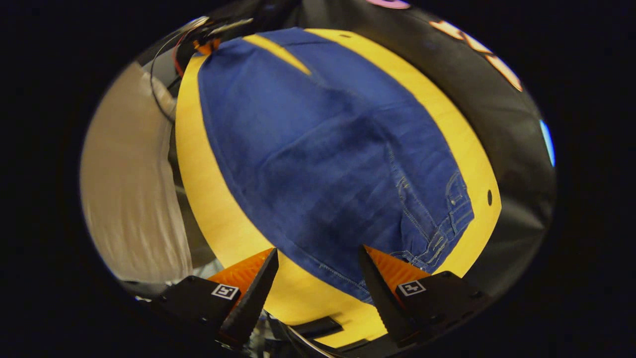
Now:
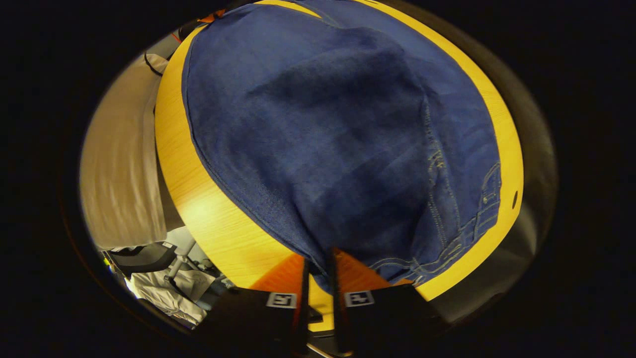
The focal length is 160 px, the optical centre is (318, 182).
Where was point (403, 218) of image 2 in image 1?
[389, 224]
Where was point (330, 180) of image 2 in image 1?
[336, 206]
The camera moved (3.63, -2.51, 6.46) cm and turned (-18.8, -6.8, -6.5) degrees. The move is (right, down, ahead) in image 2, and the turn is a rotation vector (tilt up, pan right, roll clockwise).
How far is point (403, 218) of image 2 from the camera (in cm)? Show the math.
Match in image 1: (389, 224)
Lens distortion: too large to triangulate
Estimated depth ≈ 13.1 cm
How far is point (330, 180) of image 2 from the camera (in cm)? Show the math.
Match in image 1: (336, 206)
Lens distortion: small
Without the rotation = (336, 206) rotated by (18.8, 6.8, 6.5) degrees = (356, 156)
Parallax in x = 356 - 330 = 26 px
Pixels from centre = 356 - 318 = 38 px
Depth = (focal length · move right - pixels from centre · move ahead) / parallax = (160 · 3.63 - 38 · 6.46) / 26 = (580.8 - 245.48) / 26 = 335.32 / 26 = 12.9 cm
